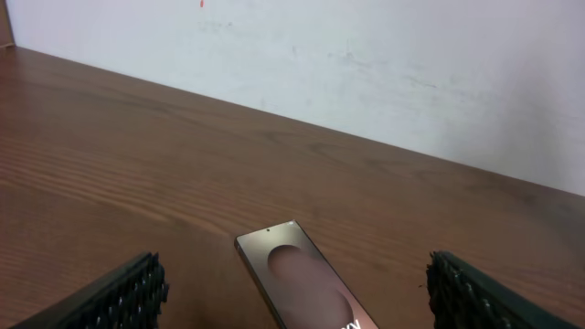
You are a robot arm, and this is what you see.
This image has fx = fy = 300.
The phone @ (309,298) is located 19.1 cm from the end effector's fingertips.
